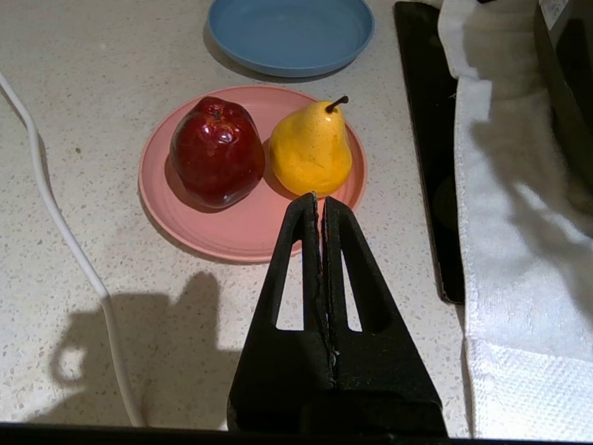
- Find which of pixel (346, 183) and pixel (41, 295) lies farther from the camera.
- pixel (346, 183)
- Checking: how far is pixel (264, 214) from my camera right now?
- 13.6 inches
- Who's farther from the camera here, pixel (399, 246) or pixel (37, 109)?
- pixel (37, 109)
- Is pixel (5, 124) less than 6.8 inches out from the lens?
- no
